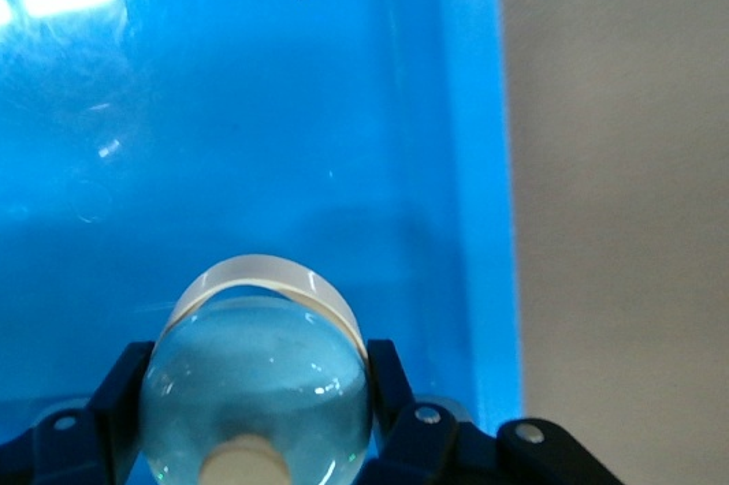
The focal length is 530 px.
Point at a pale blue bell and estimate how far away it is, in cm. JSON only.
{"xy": [266, 388], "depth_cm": 12.1}
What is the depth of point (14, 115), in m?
0.183
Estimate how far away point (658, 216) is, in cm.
17.8
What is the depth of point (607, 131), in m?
0.171
